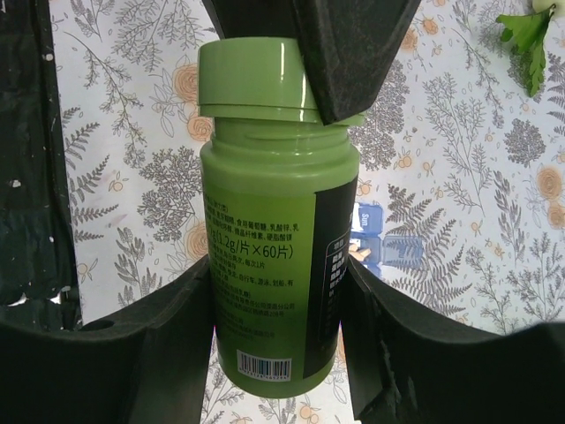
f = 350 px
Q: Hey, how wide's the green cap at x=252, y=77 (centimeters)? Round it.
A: approximately 2 centimeters
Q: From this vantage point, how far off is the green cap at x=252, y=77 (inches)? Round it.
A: approximately 3 inches
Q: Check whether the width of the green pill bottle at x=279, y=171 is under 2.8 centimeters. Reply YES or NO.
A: NO
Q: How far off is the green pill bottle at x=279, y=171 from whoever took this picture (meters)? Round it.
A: approximately 0.09 meters
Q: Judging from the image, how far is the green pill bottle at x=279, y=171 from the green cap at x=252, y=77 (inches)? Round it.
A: approximately 1 inch
